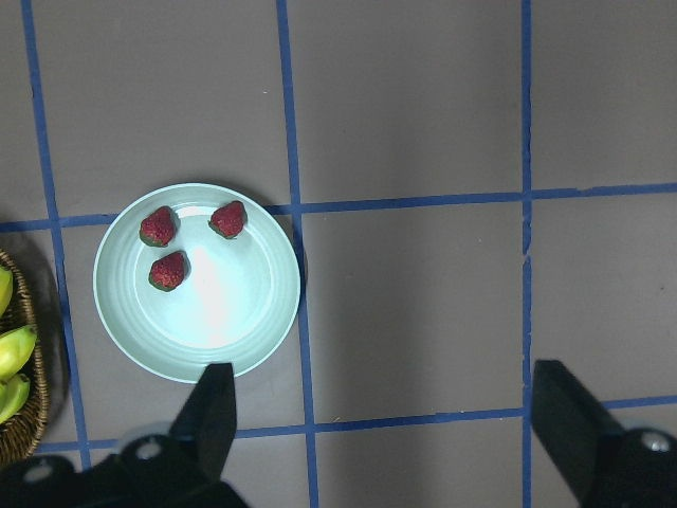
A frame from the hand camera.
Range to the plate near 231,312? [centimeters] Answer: approx. 49.7 cm
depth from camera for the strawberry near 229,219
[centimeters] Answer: approx. 46.1 cm
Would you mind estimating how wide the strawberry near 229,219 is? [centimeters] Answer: approx. 3.5 cm
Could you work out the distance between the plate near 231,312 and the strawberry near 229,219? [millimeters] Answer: approx. 98 mm
